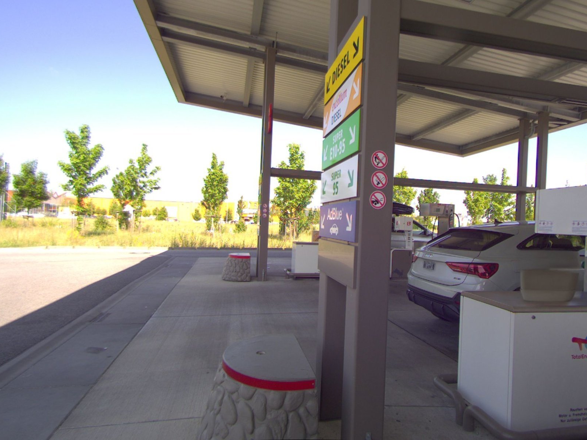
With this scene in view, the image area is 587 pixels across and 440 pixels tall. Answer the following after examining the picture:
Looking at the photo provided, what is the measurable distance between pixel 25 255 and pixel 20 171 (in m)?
19.7

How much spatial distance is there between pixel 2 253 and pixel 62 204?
74991mm

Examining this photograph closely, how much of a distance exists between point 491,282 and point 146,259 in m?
10.6

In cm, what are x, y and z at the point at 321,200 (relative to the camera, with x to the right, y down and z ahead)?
(22, -15, 277)

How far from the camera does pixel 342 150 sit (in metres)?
2.23

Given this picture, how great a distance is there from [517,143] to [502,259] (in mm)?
8772

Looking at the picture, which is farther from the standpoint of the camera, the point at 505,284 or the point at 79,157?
the point at 79,157

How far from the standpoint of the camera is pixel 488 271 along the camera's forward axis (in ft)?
13.3

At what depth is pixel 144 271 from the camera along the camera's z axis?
941 cm

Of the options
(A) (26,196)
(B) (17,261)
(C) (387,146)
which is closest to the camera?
(C) (387,146)

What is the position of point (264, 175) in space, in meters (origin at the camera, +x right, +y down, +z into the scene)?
(-0.70, -1.05, 8.91)

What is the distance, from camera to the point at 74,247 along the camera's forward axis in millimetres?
16120

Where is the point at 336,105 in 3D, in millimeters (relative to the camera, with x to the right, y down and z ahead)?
(285, -719, 2346)

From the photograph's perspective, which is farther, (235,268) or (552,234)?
(235,268)

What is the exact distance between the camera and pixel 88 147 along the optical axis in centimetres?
2212

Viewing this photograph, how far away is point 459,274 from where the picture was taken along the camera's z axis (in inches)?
164

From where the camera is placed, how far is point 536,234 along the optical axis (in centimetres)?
287

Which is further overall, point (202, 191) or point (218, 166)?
point (202, 191)

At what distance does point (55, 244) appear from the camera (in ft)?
55.3

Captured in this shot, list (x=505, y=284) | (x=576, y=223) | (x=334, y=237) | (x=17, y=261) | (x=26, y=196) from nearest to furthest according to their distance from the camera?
(x=334, y=237) < (x=576, y=223) < (x=505, y=284) < (x=17, y=261) < (x=26, y=196)

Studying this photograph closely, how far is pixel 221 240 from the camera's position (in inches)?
841

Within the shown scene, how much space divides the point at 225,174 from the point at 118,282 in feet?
55.2

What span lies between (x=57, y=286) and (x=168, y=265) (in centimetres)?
383
